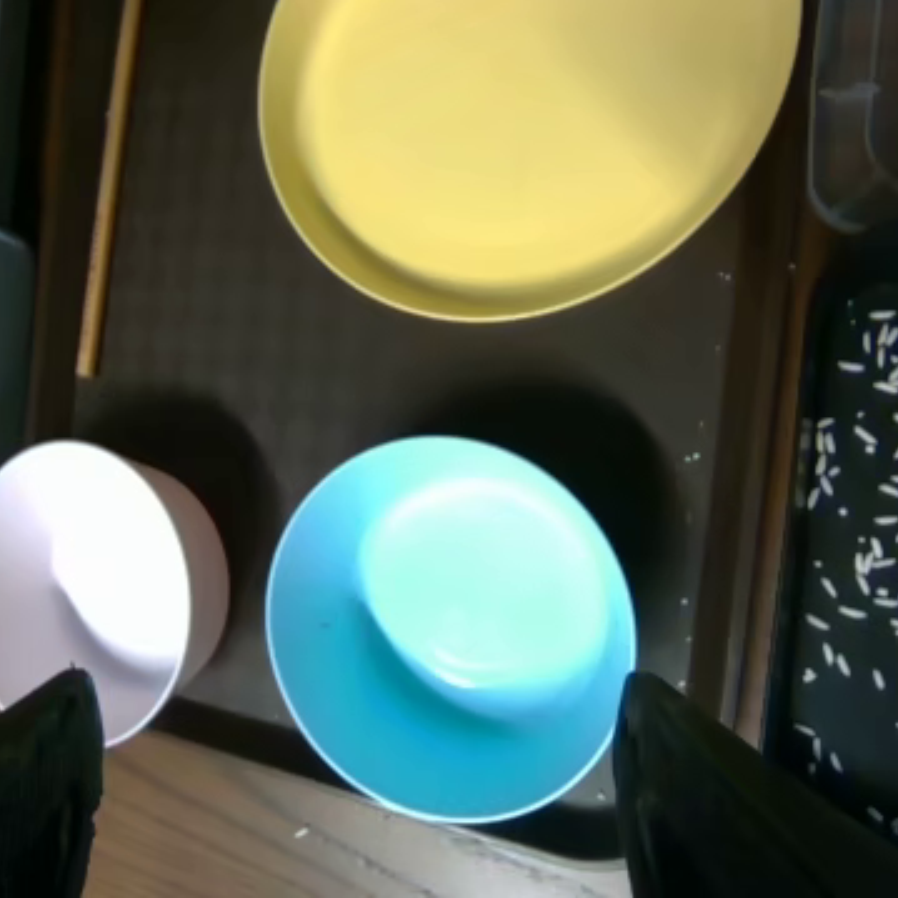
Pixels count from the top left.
1. Looking across the image horizontally, which side of the gripper fingers is the white cup at [91, 571] on?
Left.
2. Could you check if the white cup at [91, 571] is to the left or right of the yellow plate at [514, 136] in this image?
Left.
3. To reach the white cup at [91, 571], which vertical direction in the picture must the yellow plate at [514, 136] travel?
Down.
